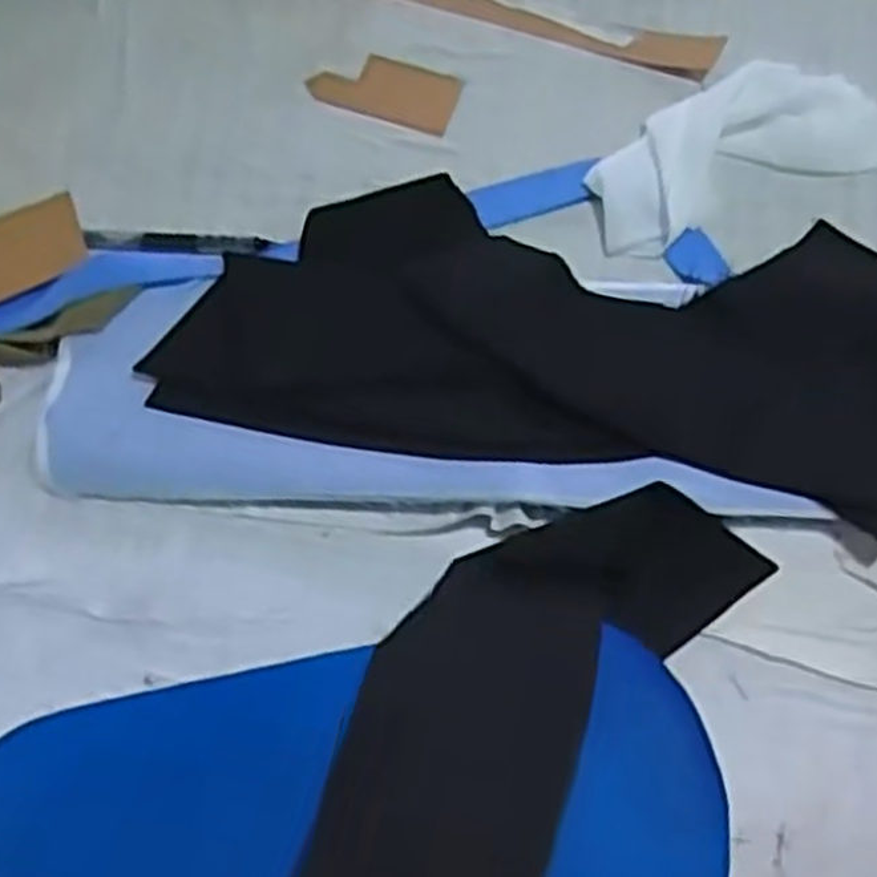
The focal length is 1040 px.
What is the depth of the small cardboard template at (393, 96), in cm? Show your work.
Opposite edges: (307, 79), (450, 121)
Physical size ≈ 8.6 cm
Size in the image = √((450 − 307)² + (121 − 79)²) = 149 px
Distance from the camera = focal length × physical size ÷ size in the image = 1040 × 8.6 ÷ 149 = 60.0 cm
